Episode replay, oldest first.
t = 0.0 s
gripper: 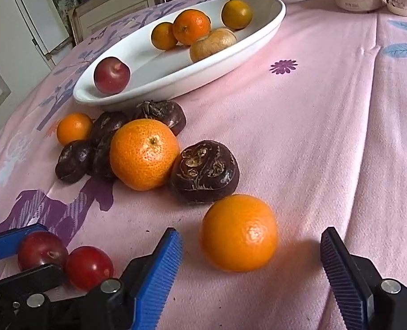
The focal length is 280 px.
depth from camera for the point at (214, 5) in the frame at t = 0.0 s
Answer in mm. 350
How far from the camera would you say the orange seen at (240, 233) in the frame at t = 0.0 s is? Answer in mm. 111
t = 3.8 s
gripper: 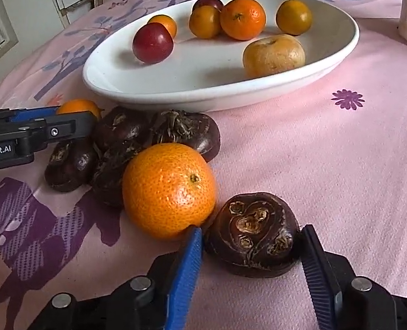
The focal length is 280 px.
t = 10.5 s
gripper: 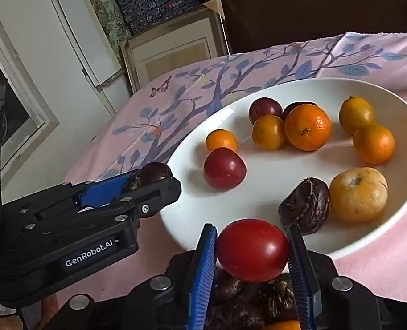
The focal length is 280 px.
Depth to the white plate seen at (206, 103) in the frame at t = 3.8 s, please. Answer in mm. 154
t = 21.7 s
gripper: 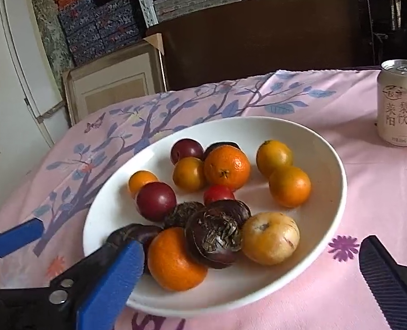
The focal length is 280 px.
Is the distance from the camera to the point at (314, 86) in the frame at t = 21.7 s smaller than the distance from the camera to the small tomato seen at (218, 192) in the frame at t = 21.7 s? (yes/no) No.
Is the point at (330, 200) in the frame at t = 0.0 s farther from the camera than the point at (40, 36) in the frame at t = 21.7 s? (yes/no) No.
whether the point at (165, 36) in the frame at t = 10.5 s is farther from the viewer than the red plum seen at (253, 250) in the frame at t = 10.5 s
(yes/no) Yes.
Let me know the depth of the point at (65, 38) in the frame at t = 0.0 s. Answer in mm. 1356
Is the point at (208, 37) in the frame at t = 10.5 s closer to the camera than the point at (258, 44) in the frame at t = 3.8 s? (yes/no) No.
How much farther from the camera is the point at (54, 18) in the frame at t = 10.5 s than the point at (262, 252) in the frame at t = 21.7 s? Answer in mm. 945
